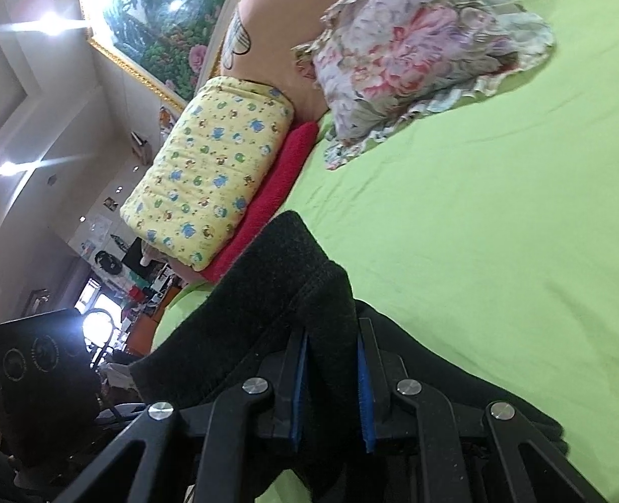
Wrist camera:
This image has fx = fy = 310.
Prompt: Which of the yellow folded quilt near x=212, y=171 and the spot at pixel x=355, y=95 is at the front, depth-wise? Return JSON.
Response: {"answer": "spot at pixel x=355, y=95"}

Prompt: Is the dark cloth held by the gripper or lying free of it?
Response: The dark cloth is held between the gripper's jaws.

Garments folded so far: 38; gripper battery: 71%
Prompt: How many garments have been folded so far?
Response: So far, 38 garments have been folded.

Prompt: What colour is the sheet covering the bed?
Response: The sheet is light green.

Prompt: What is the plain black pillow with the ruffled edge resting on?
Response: The pillow with the ruffled edge isn't plain black but has a floral pattern, and it is resting on the bed.

